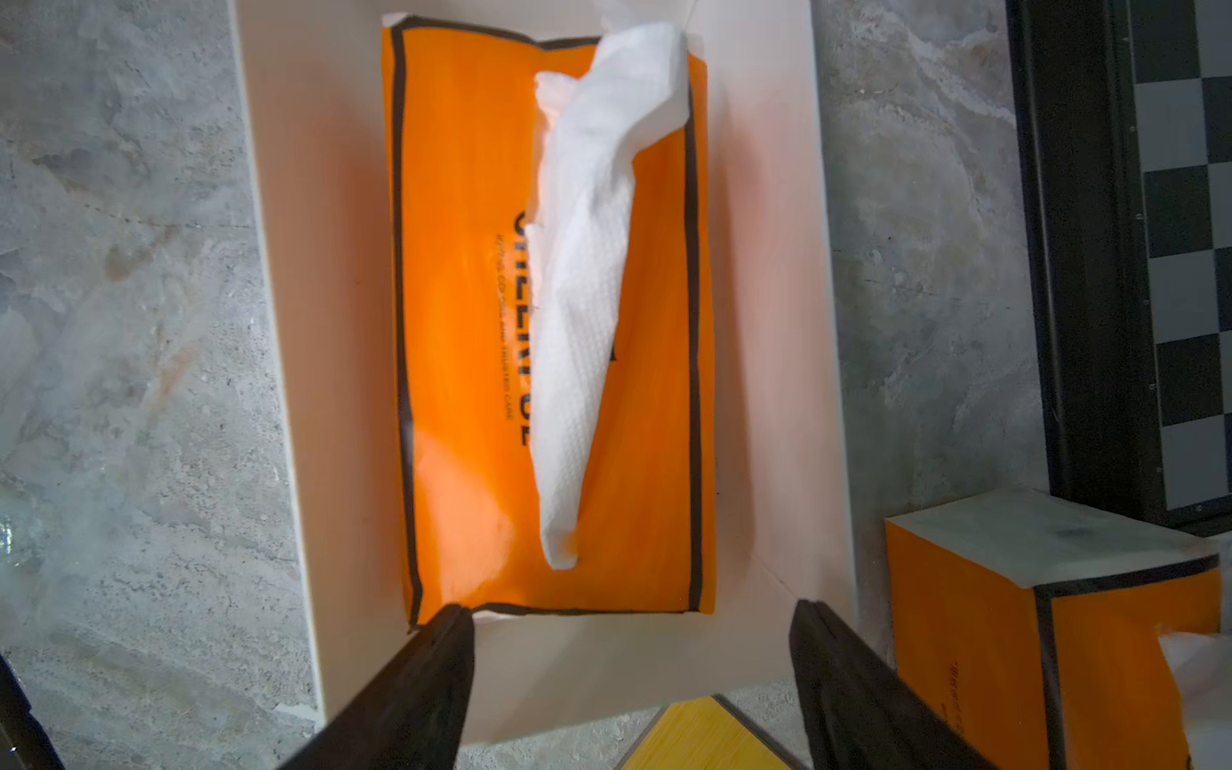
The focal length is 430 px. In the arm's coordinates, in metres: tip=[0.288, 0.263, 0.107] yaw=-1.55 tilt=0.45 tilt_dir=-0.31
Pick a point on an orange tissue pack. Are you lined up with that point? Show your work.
Orange tissue pack: at (467, 334)
Spot straight below the gripper: (594, 491)
Gap right in the picture ≈ -0.041 m
Gap up in the picture ≈ 0.061 m
Picture right, in the arm's axes = (cos(yaw), sin(yaw)) = (cos(-1.55), sin(-1.55)) = (0.021, -1.000)
Picture up, in the arm's axes = (-sin(yaw), cos(yaw)) = (1.000, 0.021)
Move = gap right × picture right + gap up × picture up = -0.041 × (0.021, -1.000) + 0.061 × (1.000, 0.021) = (0.060, 0.042) m
Goal = tip + move = (0.288, 0.263) + (0.060, 0.042) = (0.348, 0.305) m
Length of the move = √(0.060² + 0.042²) = 0.073 m
Lined up (within 0.02 m)? 0.073 ≥ 0.02, so no
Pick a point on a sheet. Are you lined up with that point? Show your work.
Sheet: at (586, 300)
Spot straight below the gripper: (594, 491)
Gap right in the picture ≈ -0.009 m
Gap up in the picture ≈ 0.068 m
Picture right, in the arm's axes = (cos(yaw), sin(yaw)) = (cos(-1.55), sin(-1.55)) = (0.021, -1.000)
Picture up, in the arm's axes = (-sin(yaw), cos(yaw)) = (1.000, 0.021)
Move = gap right × picture right + gap up × picture up = -0.009 × (0.021, -1.000) + 0.068 × (1.000, 0.021) = (0.068, 0.010) m
Goal = tip + move = (0.288, 0.263) + (0.068, 0.010) = (0.356, 0.273) m
Length of the move = √(0.068² + 0.010²) = 0.069 m
Lined up (within 0.02 m)? 0.069 ≥ 0.02, so no
